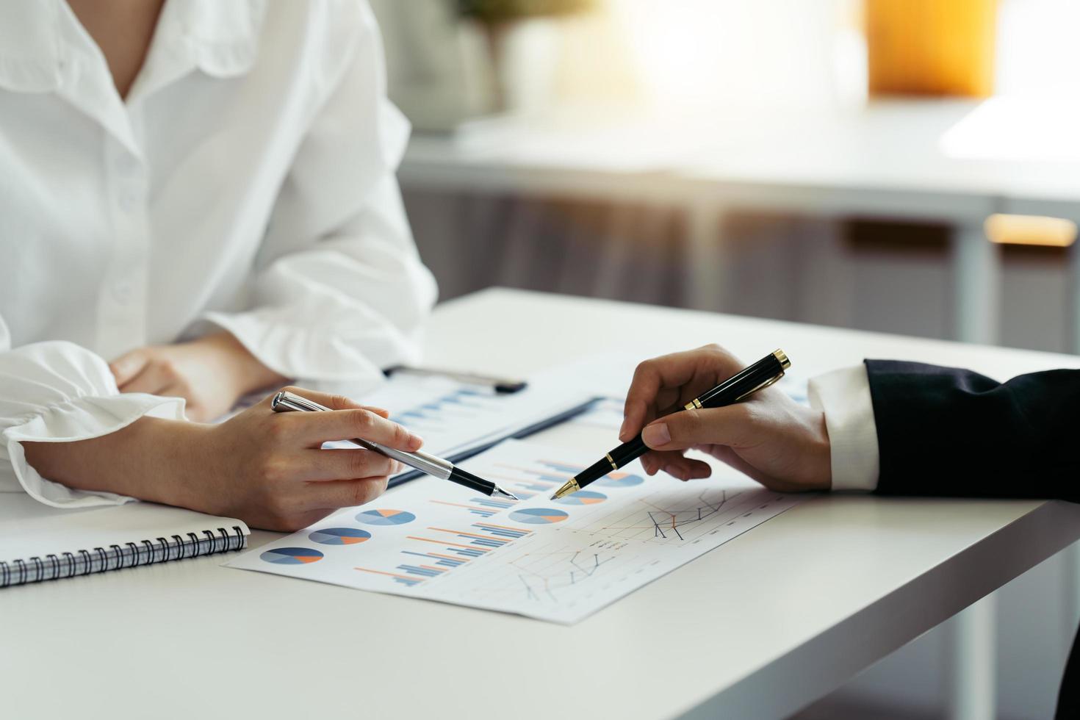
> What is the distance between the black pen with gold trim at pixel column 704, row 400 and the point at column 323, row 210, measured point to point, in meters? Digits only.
0.422
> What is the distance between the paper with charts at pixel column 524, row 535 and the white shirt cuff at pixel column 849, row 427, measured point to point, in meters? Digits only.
0.193
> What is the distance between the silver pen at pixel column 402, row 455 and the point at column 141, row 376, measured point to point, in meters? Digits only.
0.264
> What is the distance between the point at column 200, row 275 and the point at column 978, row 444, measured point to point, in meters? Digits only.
0.523
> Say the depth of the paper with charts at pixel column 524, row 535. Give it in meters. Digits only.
1.013
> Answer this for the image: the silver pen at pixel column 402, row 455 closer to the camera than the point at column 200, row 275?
yep
